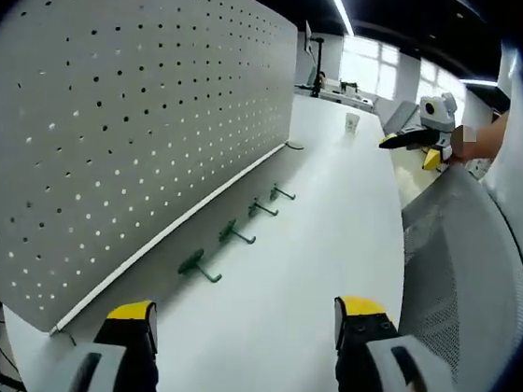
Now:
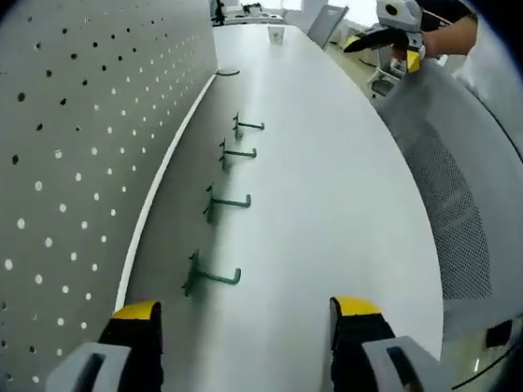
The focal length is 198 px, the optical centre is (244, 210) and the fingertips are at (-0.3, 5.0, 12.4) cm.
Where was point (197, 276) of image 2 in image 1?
[193, 266]
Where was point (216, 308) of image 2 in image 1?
[192, 289]
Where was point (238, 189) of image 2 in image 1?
[251, 231]
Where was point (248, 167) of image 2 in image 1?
[267, 221]
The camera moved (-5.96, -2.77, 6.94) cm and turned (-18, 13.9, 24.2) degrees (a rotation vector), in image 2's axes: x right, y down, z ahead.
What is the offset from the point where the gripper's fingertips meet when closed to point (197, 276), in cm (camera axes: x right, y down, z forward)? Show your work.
In image 1: (193, 266)
Lens distortion: small
Corrected for the turn = (193, 266) rotated by (18, -13.9, -24.2) degrees = (159, 232)
Parallax in y = 232 − 276 = -44 px
Pixels from centre = 232 − 210 = 22 px
Depth = (focal length × move down − pixels from centre × move ahead) / parallax = (198 × (-2.77) − 22 × 6.94) / (-44) = (-548.46 − 152.68) / (-44) = -701.14 / (-44) = 15.9 cm
Right of the camera ≈ -4.0 cm
Down from the camera ≈ 5.6 cm
From the fingertips = (right, down, depth) − fingertips = (-4.0, 5.6, 15.9) − (-0.3, 5.0, 12.4) = (-3.7, 0.6, 3.5) cm
If I closed now, would that point be between the fingertips? no
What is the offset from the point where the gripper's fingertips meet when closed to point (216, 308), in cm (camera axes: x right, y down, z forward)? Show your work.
In image 1: (192, 289)
Lens distortion: small
Corrected for the turn = (192, 289) rotated by (18, -13.9, -24.2) degrees = (170, 251)
Parallax in y = 251 − 308 = -57 px
Pixels from centre = 251 − 210 = 41 px
Depth = (focal length × move down − pixels from centre × move ahead) / parallax = (198 × (-2.77) − 41 × 6.94) / (-57) = (-548.46 − 284.54) / (-57) = -833 / (-57) = 14.6 cm
Right of the camera ≈ -2.3 cm
Down from the camera ≈ 7.9 cm
From the fingertips = (right, down, depth) − fingertips = (-2.3, 7.9, 14.6) − (-0.3, 5.0, 12.4) = (-2.0, 2.9, 2.2) cm
If I closed now, would that point be between the fingertips? no
